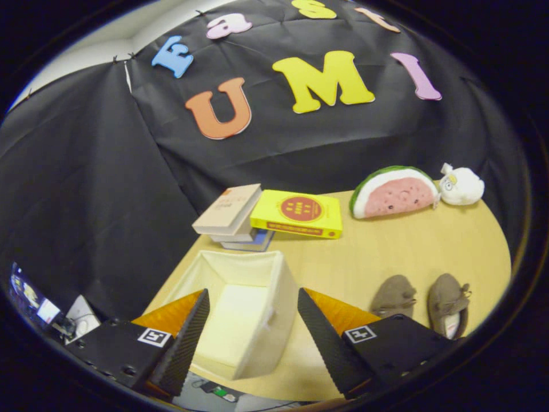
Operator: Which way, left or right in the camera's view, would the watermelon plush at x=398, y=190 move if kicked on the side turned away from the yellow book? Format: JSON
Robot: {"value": "left"}
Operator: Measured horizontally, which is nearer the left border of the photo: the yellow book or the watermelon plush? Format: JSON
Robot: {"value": "the yellow book"}
